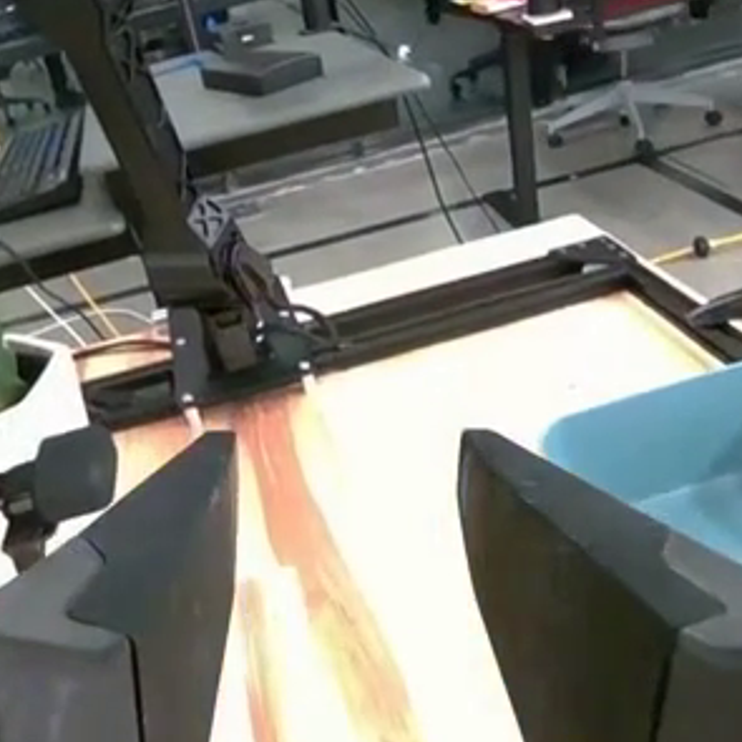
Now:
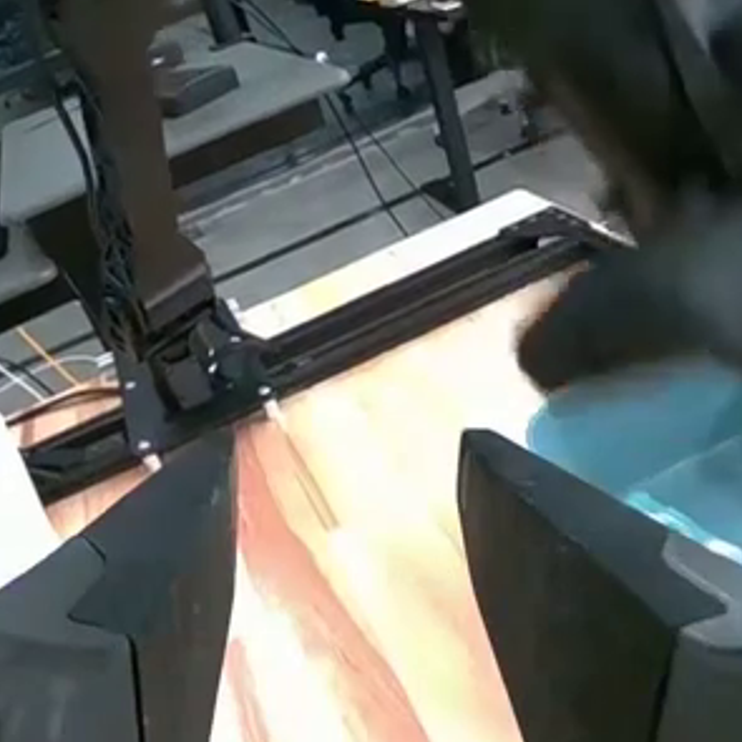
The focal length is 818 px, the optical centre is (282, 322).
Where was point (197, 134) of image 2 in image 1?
[274, 116]
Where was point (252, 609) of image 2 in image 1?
[266, 563]
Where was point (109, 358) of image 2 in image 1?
[163, 314]
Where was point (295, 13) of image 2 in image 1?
[388, 4]
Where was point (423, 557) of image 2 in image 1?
[428, 535]
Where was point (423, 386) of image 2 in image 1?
[453, 384]
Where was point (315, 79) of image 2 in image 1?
[396, 79]
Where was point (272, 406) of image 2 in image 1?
[310, 380]
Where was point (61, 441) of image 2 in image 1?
[112, 382]
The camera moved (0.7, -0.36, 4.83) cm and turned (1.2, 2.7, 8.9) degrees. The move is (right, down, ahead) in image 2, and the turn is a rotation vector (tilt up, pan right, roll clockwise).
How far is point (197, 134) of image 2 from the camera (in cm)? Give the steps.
Match in image 1: (274, 116)
Lens distortion: small
With the camera's turn undone = (274, 116) rotated by (-1.2, -2.7, -8.9) degrees = (205, 140)
Parallax in x = 205 − 197 = 8 px, too small to triangulate
Estimated depth ≈ 101.2 cm
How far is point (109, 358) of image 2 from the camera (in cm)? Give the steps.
Match in image 1: (163, 314)
Lens distortion: small
With the camera's turn undone = (163, 314) rotated by (-1.2, -2.7, -8.9) degrees = (125, 353)
Parallax in x = 125 − 109 = 16 px
Pixels from centre = 125 − 282 = -157 px
Depth = (focal length × move right − pixels from centre × move ahead) / parallax = (818 × 0.7 − (-157) × 4.83) / 16 = (572.6 − (-758.31)) / 16 = 1330.91 / 16 = 83.2 cm
